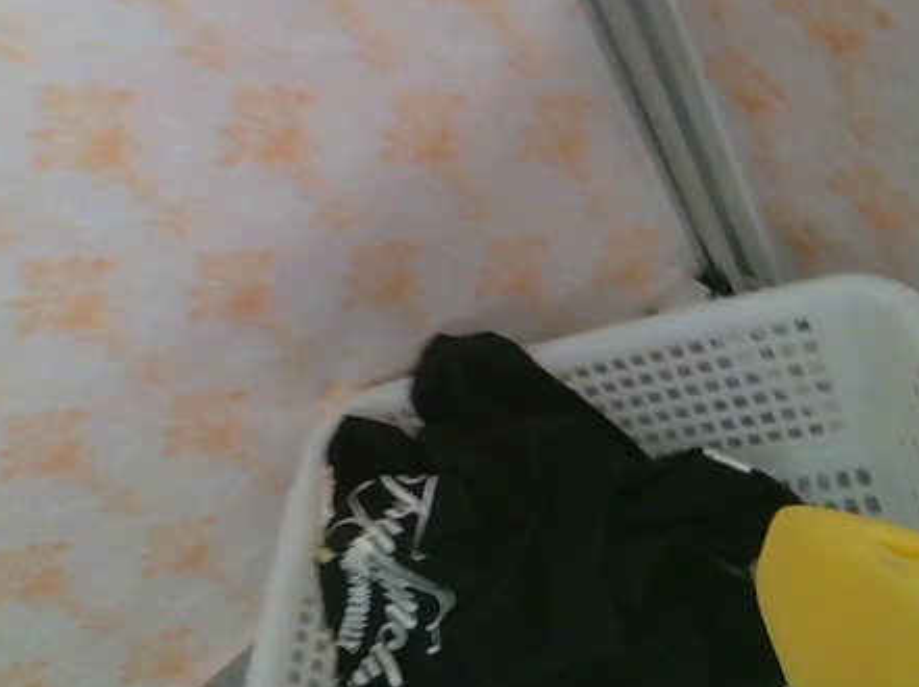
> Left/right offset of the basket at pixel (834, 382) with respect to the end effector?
Right by 247 millimeters.
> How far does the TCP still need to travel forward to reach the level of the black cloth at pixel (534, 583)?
213 millimeters.
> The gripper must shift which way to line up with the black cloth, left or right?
Right.
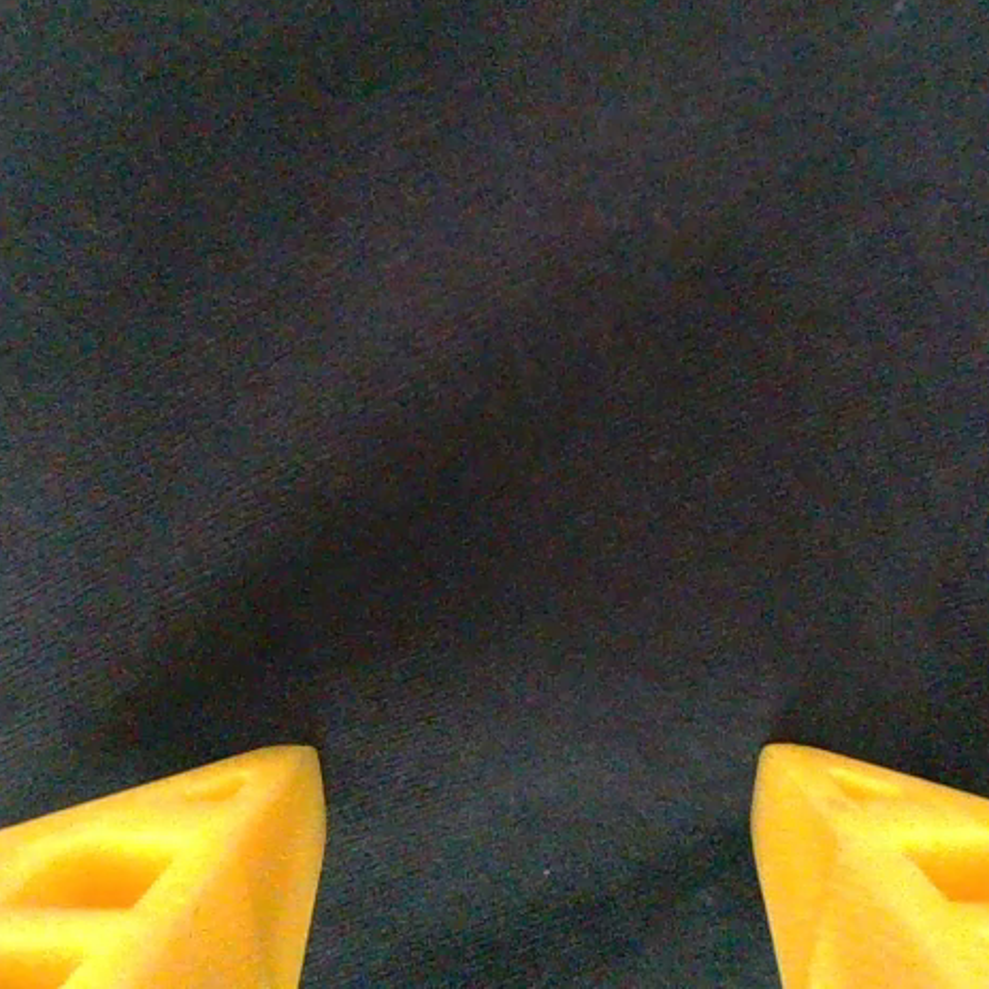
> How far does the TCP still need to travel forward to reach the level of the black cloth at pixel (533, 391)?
9 millimeters.
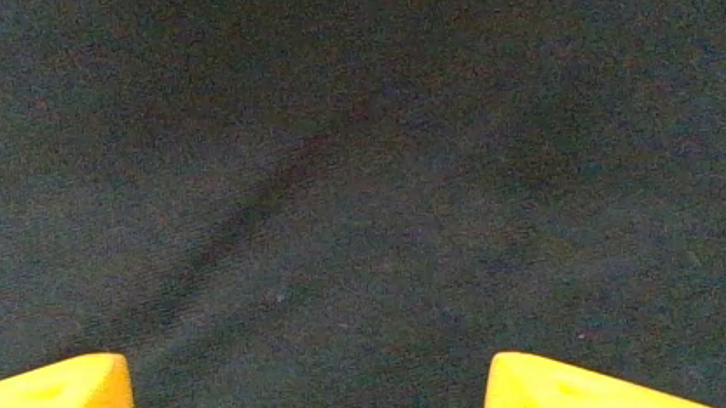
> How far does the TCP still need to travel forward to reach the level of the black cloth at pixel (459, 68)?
42 millimeters.
